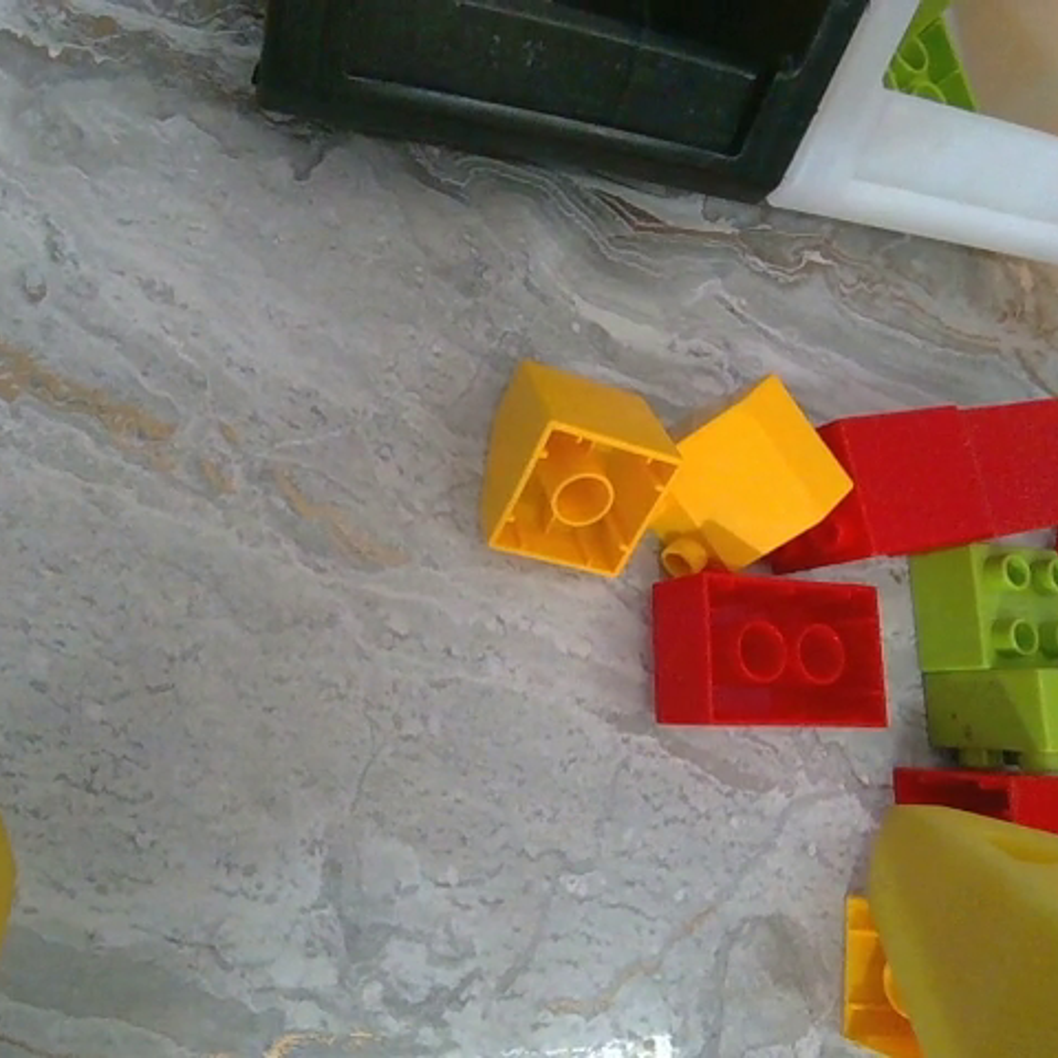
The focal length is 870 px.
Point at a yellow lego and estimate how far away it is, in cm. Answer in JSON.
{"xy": [580, 463], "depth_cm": 17.6}
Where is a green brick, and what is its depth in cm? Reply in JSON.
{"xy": [992, 605], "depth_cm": 21.3}
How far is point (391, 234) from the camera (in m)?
0.199
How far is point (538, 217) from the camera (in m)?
0.213
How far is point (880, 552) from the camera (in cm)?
18.9
